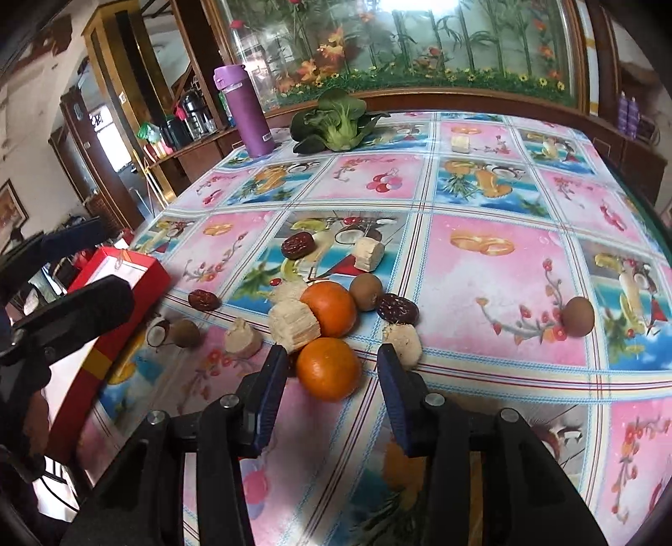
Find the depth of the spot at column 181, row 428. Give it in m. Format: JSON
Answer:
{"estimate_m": 0.063}
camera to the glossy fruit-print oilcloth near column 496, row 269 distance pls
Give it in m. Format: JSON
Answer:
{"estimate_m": 0.160}
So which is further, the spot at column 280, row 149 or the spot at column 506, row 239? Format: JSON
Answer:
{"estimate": "spot at column 280, row 149"}
